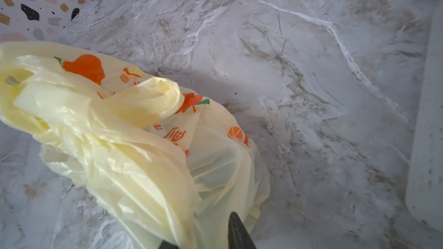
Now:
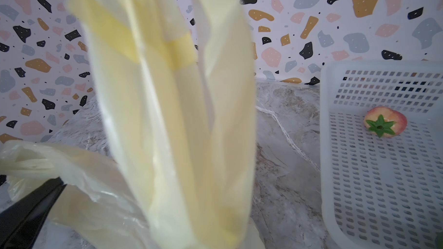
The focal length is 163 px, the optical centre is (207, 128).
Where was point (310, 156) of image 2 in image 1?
[387, 92]
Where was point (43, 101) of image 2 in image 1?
[22, 6]
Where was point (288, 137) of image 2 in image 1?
[352, 62]
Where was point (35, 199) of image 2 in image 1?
moved
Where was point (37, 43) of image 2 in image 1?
out of view
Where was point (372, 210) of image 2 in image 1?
out of view
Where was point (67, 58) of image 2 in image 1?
out of view
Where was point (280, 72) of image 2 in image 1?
out of view
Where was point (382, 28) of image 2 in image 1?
out of view
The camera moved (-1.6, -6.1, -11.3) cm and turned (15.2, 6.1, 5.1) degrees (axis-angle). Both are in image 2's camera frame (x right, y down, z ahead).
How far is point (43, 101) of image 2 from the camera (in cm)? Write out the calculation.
Same point in image 1: (22, 6)
Lens distortion: small, but non-square pixels can throw off triangulation
Estimated depth ~ 58.9 cm
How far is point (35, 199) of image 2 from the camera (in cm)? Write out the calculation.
Same point in image 1: it moved, so can't triangulate
Estimated depth ~ 14.6 cm
